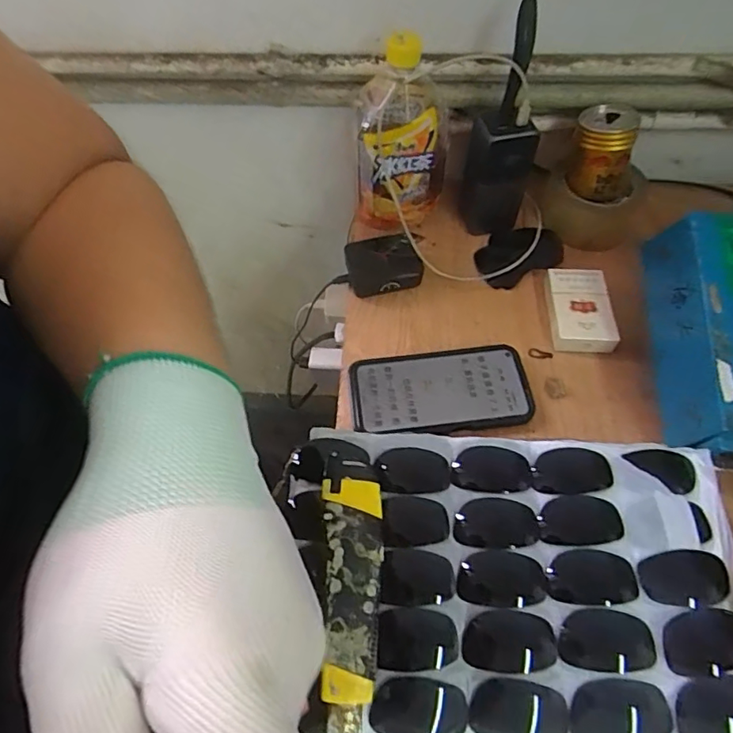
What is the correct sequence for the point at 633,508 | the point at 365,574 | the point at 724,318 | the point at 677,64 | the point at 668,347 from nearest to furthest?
the point at 365,574
the point at 633,508
the point at 724,318
the point at 668,347
the point at 677,64

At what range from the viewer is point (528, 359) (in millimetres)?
529

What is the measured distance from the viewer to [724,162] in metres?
0.651

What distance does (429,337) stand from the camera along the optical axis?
540mm

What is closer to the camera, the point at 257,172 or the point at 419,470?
the point at 419,470

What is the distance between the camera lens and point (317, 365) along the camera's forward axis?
624mm

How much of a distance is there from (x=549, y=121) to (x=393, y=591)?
512mm

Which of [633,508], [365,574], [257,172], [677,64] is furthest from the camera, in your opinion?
[257,172]

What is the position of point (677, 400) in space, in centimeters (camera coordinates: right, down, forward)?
(25.4, 2.8, 43.6)

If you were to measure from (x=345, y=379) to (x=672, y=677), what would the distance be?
0.323m

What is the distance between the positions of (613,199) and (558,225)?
2.38 inches

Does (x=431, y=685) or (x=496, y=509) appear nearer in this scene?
(x=431, y=685)

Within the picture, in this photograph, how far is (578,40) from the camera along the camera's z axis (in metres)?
0.605

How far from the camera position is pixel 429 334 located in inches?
21.30

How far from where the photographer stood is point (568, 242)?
0.610m

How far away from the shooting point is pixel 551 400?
20.00 inches

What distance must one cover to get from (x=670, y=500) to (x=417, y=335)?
0.862 ft

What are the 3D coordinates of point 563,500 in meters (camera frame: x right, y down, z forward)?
(0.136, 0.092, 0.370)

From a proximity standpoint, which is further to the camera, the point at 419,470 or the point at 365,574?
the point at 419,470

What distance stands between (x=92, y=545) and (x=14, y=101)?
20.5 centimetres

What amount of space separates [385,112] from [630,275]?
322 millimetres

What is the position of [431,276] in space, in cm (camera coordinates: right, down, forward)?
(6.9, -9.5, 55.9)

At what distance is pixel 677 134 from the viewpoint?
0.607 meters
